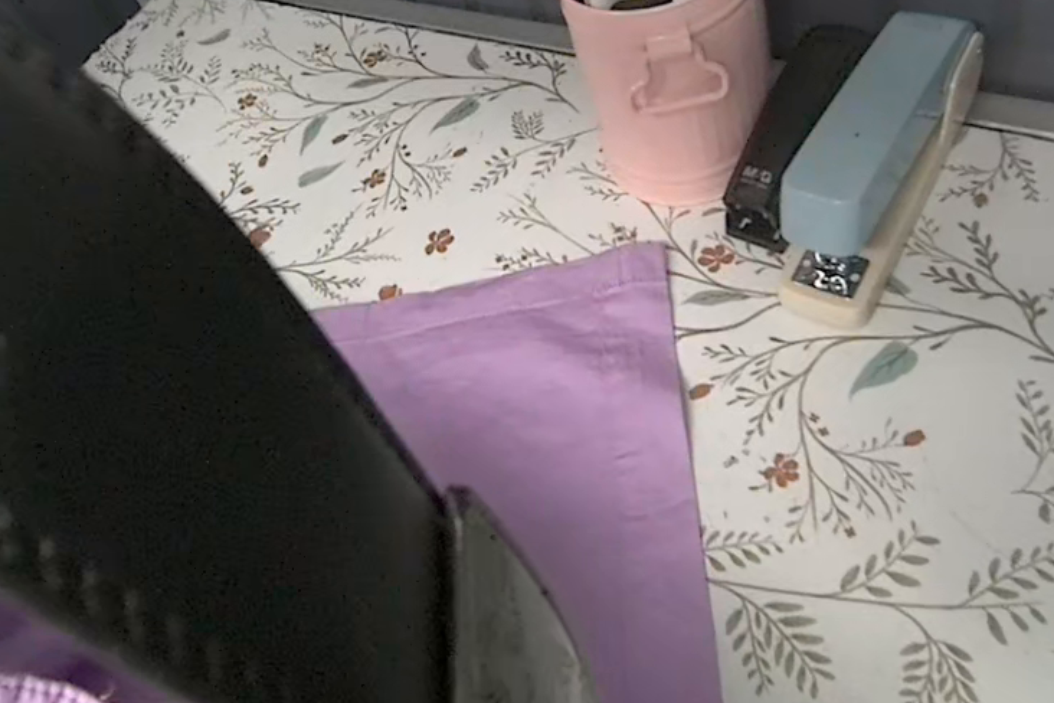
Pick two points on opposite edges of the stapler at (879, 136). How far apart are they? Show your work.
True size ~ 14.1 cm
Edges: (795, 309), (939, 17)
Size in pixels = sqrt((939 - 795)**2 + (309 - 17)**2) = 326 px
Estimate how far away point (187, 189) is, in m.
0.085
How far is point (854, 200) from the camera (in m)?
0.373
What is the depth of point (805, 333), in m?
0.416
